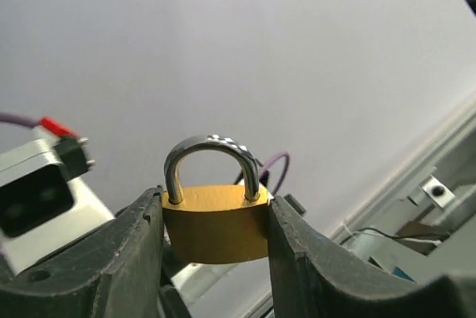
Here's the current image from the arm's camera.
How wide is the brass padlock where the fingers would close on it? roughly 3.6 centimeters
